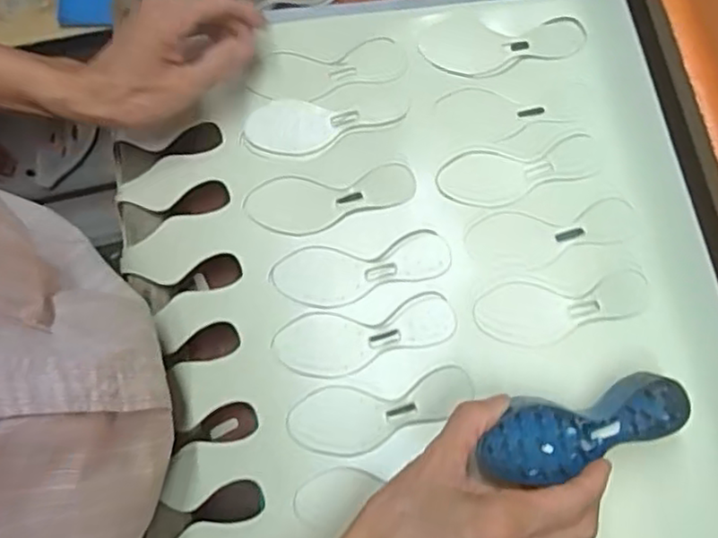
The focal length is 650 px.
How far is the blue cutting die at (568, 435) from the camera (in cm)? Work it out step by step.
Edge pixels: (473, 455), (691, 409)
Physical size ~ 14.0 cm
Size in the image = sqrt((691 - 473)**2 + (455 - 409)**2) = 223 px
Depth = focal length * physical size / size in the image = 650 * 14.0 / 223 = 40.8 cm
